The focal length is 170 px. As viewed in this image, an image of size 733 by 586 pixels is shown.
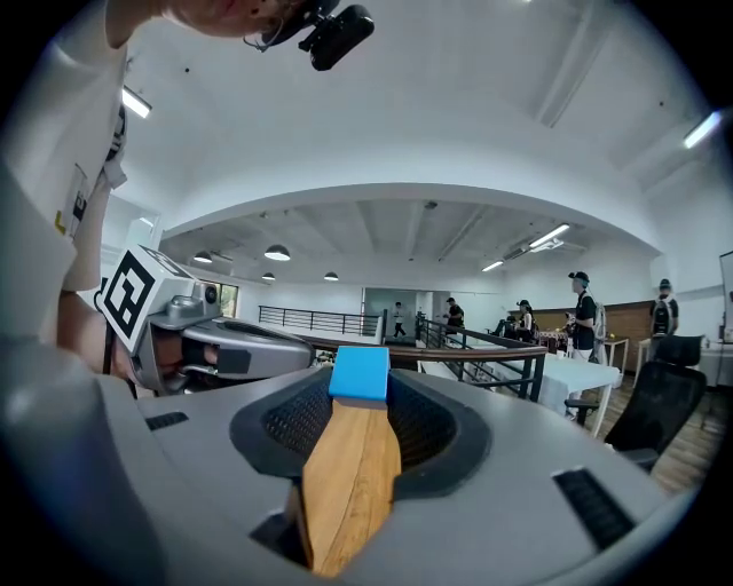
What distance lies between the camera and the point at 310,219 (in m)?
4.59

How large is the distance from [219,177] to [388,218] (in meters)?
3.81

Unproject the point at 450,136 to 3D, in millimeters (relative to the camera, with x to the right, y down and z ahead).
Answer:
(816, -1374, 1171)

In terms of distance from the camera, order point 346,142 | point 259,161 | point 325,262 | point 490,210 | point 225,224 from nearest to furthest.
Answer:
point 346,142, point 259,161, point 490,210, point 225,224, point 325,262

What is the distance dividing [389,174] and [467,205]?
121.47 inches

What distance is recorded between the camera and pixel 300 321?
7.48 meters

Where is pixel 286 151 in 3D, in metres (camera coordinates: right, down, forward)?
(-0.780, -1.428, 1.459)

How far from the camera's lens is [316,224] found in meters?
4.91

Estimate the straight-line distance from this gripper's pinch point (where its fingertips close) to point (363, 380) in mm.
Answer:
18

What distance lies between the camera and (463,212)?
3530 millimetres

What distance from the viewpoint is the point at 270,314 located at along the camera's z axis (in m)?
7.68

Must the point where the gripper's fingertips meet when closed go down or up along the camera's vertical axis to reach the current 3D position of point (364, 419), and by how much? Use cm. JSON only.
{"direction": "down", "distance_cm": 52.4}

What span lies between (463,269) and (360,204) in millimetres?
5029

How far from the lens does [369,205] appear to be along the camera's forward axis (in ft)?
12.79

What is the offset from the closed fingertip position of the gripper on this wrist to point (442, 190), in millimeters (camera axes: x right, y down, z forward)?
(648, -815, 1076)

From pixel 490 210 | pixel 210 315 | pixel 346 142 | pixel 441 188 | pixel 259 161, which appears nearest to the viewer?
pixel 210 315

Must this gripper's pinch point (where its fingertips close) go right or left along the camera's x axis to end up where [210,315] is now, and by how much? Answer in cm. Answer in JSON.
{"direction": "left", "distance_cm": 14.0}

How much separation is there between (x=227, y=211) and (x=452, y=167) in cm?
228.3

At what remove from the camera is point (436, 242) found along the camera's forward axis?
17.648ft

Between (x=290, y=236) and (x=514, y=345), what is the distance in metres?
6.24

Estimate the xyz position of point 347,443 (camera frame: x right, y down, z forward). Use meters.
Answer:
(-0.048, 0.553, 0.487)

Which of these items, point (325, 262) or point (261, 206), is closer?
point (261, 206)

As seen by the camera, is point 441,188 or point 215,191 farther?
point 215,191

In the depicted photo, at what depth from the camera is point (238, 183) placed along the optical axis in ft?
5.04

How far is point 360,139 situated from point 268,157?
3.379 feet

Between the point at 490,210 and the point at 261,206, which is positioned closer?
the point at 261,206

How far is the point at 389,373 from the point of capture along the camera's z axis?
0.299 feet
